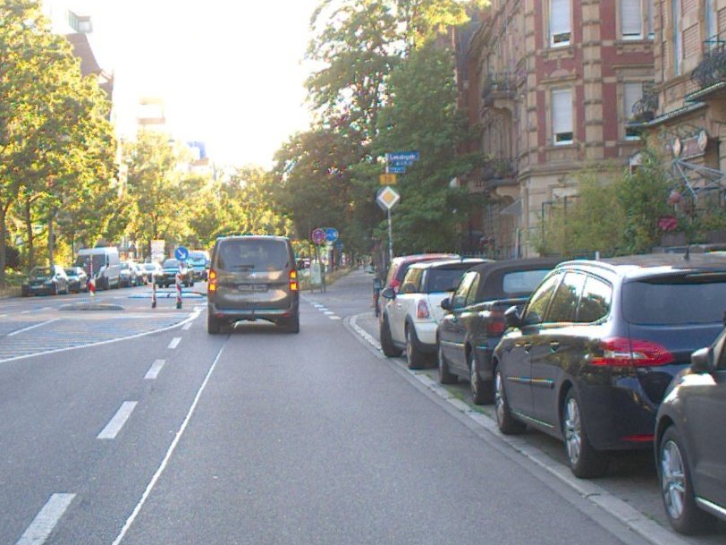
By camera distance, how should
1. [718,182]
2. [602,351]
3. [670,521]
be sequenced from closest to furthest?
[670,521], [602,351], [718,182]

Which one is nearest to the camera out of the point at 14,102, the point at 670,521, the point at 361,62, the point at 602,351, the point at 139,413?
the point at 670,521

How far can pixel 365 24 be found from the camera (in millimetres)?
74526

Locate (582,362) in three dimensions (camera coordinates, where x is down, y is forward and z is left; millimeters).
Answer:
(590, 10034, -1493)

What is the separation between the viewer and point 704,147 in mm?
33625

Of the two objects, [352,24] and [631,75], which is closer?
[631,75]

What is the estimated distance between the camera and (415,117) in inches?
2674

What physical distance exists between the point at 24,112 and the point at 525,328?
60.4m

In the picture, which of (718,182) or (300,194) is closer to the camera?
(718,182)

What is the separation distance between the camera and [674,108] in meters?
35.9

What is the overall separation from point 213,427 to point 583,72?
143 feet

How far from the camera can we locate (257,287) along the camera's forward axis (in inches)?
1108

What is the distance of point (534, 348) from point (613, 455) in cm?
173

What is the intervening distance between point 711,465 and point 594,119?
158ft

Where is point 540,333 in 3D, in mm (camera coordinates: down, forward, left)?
(472, 11913, -1440)

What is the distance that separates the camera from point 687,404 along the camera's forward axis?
8.07 metres

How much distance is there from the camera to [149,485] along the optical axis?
10028 millimetres

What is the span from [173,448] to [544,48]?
4613cm

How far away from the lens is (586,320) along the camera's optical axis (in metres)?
10.5

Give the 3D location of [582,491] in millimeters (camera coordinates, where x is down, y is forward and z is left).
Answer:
(1409, 9917, -1477)

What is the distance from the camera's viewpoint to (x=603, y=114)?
180 feet

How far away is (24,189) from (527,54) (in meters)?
32.5

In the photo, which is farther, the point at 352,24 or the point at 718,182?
the point at 352,24
